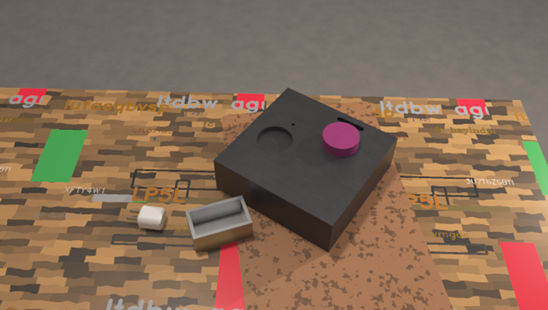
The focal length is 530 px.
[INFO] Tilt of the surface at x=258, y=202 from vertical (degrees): 0°
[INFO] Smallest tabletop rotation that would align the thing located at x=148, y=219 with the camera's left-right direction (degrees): 9°
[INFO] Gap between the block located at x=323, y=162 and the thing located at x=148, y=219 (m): 0.087 meters
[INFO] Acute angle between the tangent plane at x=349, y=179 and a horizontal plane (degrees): 0°
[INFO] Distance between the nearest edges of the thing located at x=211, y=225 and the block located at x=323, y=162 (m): 0.009 meters
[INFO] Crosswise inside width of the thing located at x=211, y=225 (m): 0.040 meters
